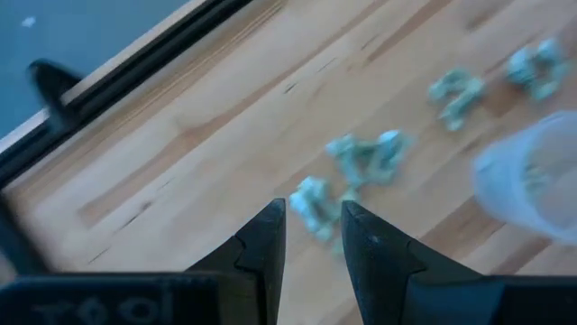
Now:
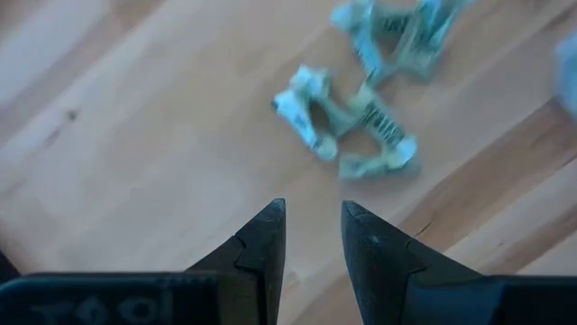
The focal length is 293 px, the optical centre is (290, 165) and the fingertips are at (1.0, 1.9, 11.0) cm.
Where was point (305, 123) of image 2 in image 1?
[310, 215]
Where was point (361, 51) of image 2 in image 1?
[345, 169]
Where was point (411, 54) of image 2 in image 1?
[377, 171]
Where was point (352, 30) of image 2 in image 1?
[338, 157]
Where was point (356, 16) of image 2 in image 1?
[342, 148]
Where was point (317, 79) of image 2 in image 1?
[318, 185]
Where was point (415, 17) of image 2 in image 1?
[378, 150]
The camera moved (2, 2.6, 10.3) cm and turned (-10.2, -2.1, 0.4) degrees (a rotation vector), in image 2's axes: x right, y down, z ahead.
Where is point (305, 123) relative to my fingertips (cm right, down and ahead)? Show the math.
Match in image 1: (310, 215)
Lens distortion: small
Without the rotation = (310, 215) rotated by (10.2, 2.1, -0.4) degrees = (321, 162)
Shift in y = 162 - 123 = 39 px
Pixels from centre = 162 - 165 = -3 px
Depth = (focal length * move down - pixels from centre * move ahead) / shift = (293 * 2.6 - (-3) * 10.3) / 39 = (761.8 - (-30.9)) / 39 = 792.7 / 39 = 20.3 cm
Right of the camera = (x - centre x) * depth / focal length = (305 - 290) * 20.3 / 293 = 1.0 cm
Down from the camera = (y - centre y) * depth / focal length = (123 - 165) * 20.3 / 293 = -2.9 cm
Offset = (right, down, depth) - fingertips = (1.0, -2.9, 20.3) - (1.0, 1.9, 11.0) = (0.0, -4.8, 9.3) cm
Would closing now pinch that exact spot? no
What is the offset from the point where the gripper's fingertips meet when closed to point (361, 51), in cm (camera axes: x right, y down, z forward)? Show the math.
Match in image 1: (345, 169)
Lens distortion: small
Without the rotation = (345, 169) rotated by (10.2, 2.1, -0.4) degrees = (357, 116)
Shift in y = 116 - 51 = 65 px
Pixels from centre = 116 - 165 = -49 px
Depth = (focal length * move down - pixels from centre * move ahead) / shift = (293 * 2.6 - (-49) * 10.3) / 65 = (761.8 - (-504.7)) / 65 = 1266.5 / 65 = 19.5 cm
Right of the camera = (x - centre x) * depth / focal length = (361 - 290) * 19.5 / 293 = 4.7 cm
Down from the camera = (y - centre y) * depth / focal length = (51 - 165) * 19.5 / 293 = -7.6 cm
Offset = (right, down, depth) - fingertips = (4.7, -7.6, 19.5) - (1.0, 1.9, 11.0) = (3.7, -9.5, 8.5) cm
Would closing now pinch that exact spot? no
